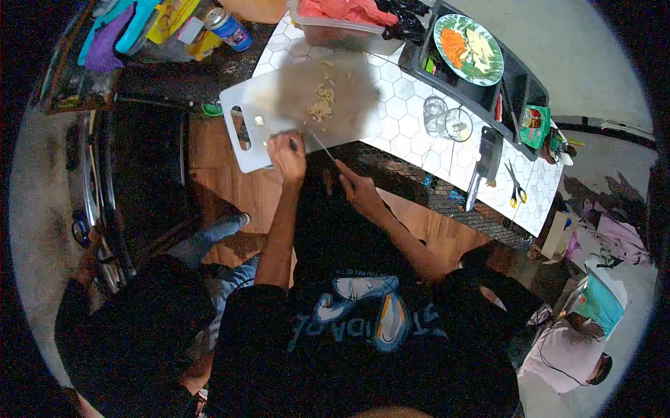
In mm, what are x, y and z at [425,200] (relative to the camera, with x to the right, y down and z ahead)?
(263, -36, 600)

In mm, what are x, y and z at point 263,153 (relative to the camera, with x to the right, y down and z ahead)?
(-196, -157, 527)

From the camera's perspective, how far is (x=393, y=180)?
58.4 centimetres

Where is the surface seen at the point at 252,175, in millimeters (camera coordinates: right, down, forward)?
(-621, -274, 1470)

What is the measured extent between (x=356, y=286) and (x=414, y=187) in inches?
14.44

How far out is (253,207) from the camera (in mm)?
1438

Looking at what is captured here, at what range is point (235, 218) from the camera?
51.75 inches

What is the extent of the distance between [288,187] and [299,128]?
0.16 meters

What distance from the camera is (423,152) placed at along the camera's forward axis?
54.5 cm

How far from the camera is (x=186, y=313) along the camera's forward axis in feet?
2.26

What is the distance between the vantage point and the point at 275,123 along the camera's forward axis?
1.660 feet

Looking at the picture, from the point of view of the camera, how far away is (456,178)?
0.56 m

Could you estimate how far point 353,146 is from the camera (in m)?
0.55

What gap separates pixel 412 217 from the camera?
1498 millimetres
